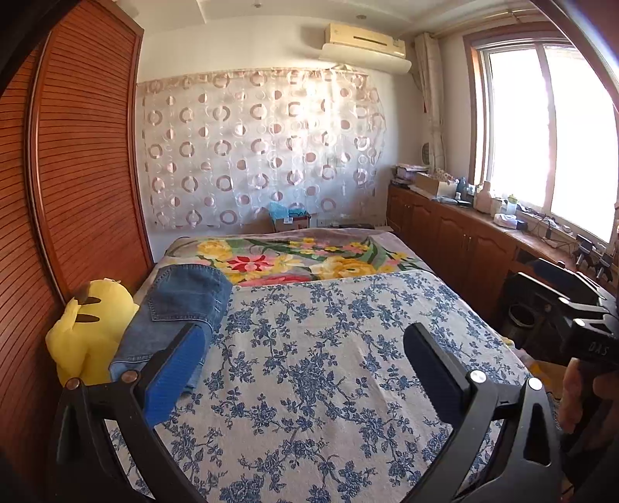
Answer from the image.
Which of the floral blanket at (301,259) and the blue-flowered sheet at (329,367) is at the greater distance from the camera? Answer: The floral blanket.
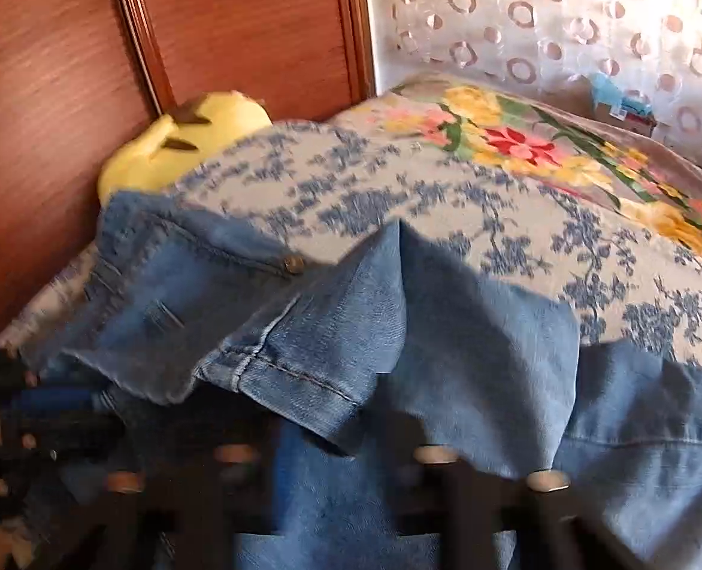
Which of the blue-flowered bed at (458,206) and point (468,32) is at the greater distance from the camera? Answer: Point (468,32).
